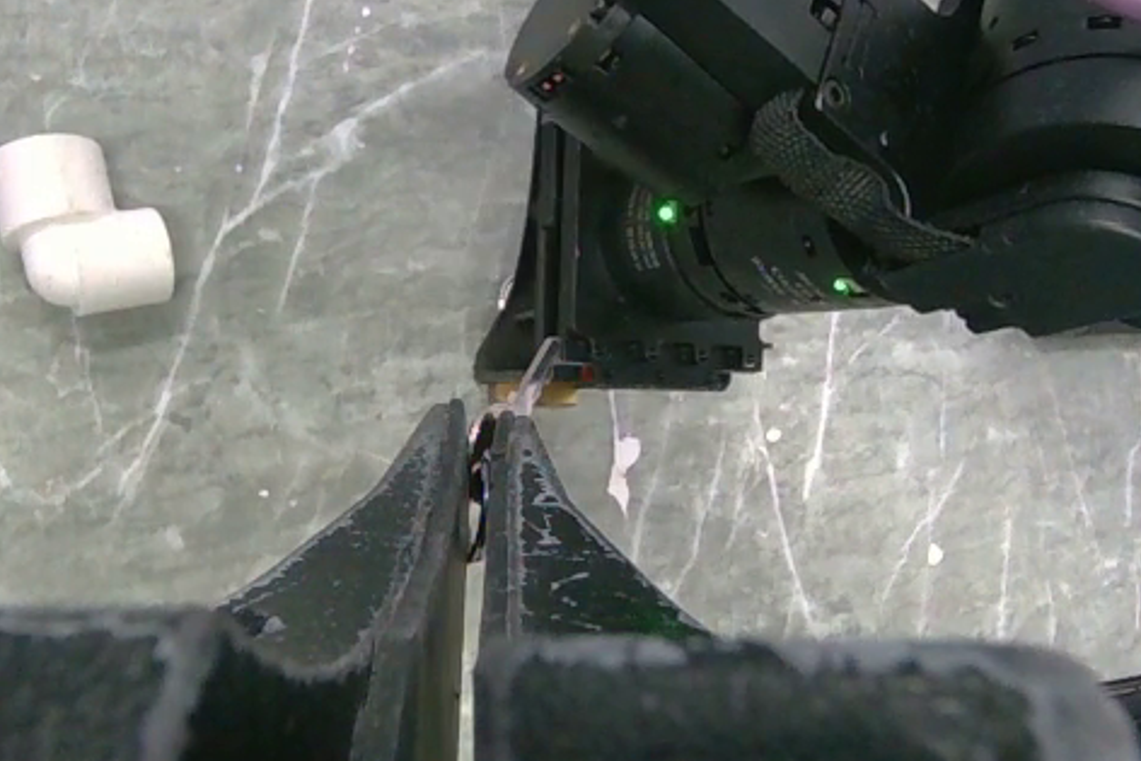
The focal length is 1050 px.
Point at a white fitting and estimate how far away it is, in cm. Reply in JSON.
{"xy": [95, 250], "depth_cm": 34.1}
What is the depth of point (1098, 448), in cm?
57.9
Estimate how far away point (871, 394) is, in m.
0.516
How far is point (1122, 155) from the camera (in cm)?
18.6
